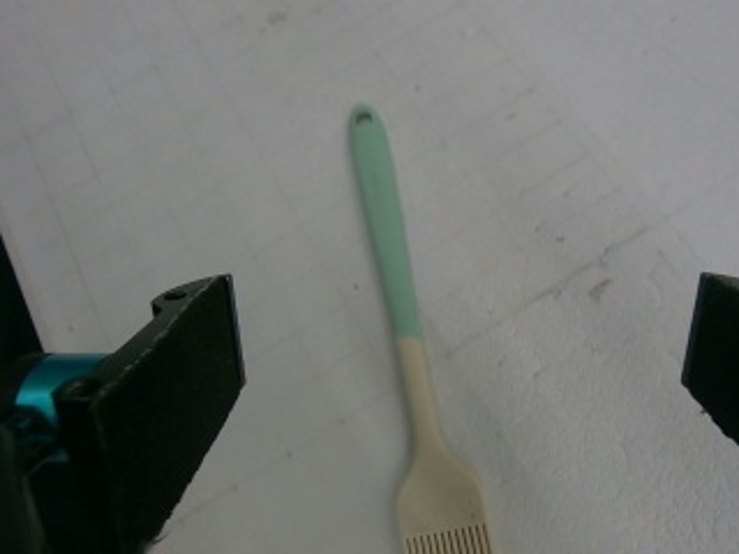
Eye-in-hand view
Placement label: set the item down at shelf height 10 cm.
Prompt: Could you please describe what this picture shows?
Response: A utensil with a green handle and a cream-coloured head lies on a marked white surface between two dark gripper jaws.

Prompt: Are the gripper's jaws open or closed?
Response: Open, with a wide gap

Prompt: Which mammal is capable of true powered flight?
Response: The bat is the only mammal capable of true powered flight.

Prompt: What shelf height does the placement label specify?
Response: 10 cm

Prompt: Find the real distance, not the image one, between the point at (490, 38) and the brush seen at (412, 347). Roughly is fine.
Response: 15 cm.

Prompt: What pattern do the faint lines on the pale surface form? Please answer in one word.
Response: Grid

